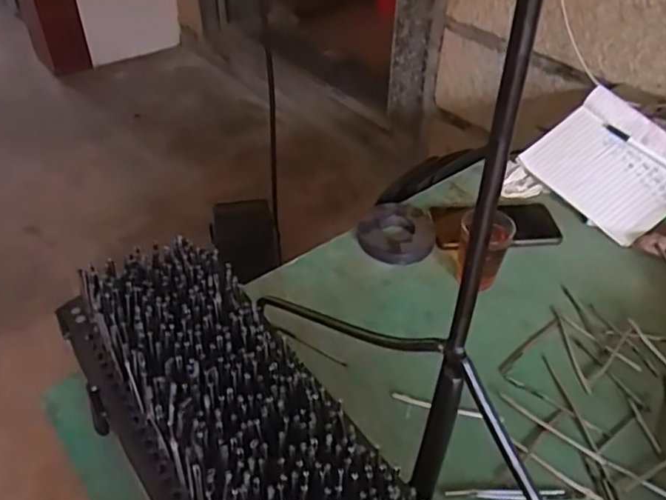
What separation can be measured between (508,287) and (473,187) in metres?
0.196

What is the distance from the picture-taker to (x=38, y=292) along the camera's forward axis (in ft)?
5.023

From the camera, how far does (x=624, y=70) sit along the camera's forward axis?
106.6 cm

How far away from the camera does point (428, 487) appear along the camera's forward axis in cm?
39.4

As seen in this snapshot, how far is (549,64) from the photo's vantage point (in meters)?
1.209

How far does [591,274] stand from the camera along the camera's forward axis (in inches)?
27.55

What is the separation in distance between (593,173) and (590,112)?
10.2cm

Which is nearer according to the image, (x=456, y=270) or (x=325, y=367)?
(x=325, y=367)

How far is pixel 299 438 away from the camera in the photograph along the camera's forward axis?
40.1 cm

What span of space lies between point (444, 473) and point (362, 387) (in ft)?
0.390

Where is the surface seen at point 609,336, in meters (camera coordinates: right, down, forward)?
(0.302, 0.094, 0.637)

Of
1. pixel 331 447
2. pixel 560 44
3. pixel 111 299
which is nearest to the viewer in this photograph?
pixel 331 447

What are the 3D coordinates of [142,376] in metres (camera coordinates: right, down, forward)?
(-0.137, 0.091, 0.435)

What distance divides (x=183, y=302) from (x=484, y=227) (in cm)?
29.8

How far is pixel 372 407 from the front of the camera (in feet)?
1.896

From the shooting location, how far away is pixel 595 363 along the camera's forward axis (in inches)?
24.09

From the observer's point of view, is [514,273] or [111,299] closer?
[111,299]

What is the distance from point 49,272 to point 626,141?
139.7cm

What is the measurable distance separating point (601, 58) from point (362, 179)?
79.7cm

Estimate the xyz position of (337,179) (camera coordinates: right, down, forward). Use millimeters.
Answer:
(16, -215, 1782)

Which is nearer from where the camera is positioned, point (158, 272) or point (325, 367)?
point (158, 272)

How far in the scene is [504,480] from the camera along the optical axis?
511mm

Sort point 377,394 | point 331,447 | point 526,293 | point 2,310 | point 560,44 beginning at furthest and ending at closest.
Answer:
1. point 2,310
2. point 560,44
3. point 526,293
4. point 377,394
5. point 331,447
